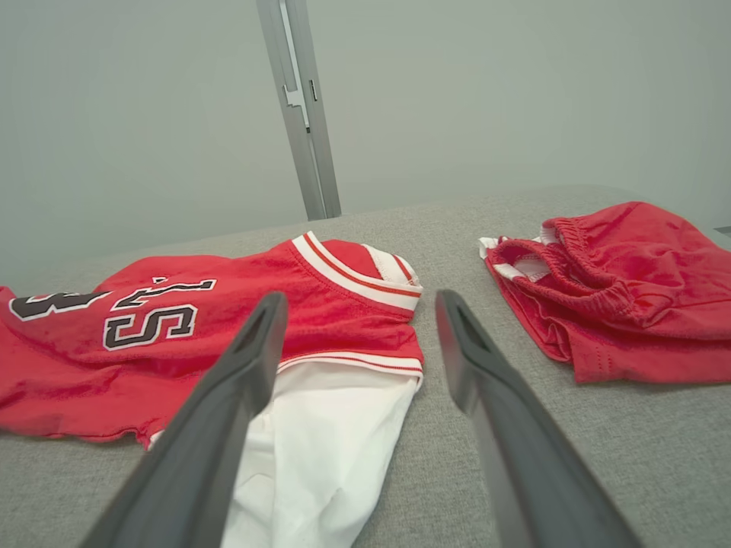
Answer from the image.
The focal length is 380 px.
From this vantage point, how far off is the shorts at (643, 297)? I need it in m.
It's 0.218 m away.

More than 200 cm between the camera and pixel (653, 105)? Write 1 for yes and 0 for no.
0

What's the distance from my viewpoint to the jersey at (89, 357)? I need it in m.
Approximately 0.248 m.

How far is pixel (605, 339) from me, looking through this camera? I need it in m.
Maybe 0.224 m.

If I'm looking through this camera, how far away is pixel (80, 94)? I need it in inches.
That's 24.7 in.

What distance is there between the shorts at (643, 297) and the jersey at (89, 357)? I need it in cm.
Just about 35.6 cm.

